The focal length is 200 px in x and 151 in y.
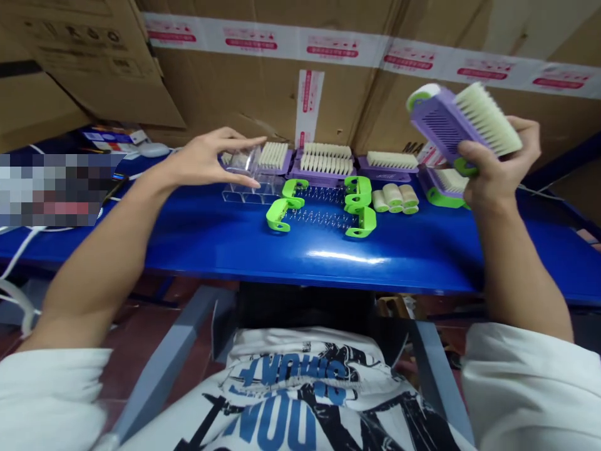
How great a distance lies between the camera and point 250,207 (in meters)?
0.377

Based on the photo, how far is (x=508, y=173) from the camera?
232 mm

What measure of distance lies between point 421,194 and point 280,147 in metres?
0.361

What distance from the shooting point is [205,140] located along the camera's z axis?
0.247 metres

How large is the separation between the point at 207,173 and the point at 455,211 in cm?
48.0

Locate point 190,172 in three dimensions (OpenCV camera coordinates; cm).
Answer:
(-13.9, -8.9, 24.8)

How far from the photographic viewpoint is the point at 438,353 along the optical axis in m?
0.384

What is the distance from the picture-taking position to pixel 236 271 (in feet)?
0.976

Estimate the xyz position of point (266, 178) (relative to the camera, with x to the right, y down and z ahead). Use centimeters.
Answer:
(-7.0, -12.5, 39.8)

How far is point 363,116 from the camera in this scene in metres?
0.410

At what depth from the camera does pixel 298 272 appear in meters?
0.295

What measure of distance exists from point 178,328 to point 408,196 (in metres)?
0.559

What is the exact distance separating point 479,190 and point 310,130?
0.368 meters

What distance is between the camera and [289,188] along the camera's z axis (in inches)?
15.07

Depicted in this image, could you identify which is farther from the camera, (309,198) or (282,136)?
(282,136)

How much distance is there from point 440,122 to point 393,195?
165 mm

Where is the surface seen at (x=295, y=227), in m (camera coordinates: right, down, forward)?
(-0.009, 0.005, 0.345)

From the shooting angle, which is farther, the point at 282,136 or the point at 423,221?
the point at 282,136

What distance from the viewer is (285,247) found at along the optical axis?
1.050 ft

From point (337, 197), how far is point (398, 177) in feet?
0.640
